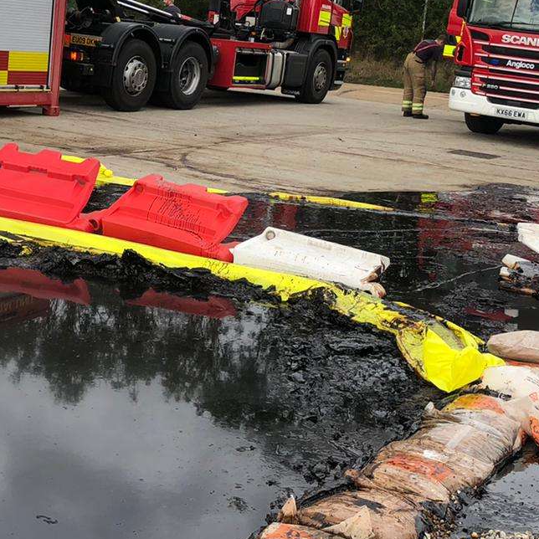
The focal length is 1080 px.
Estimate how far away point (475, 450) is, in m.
4.020
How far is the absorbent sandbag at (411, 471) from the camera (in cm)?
372.5
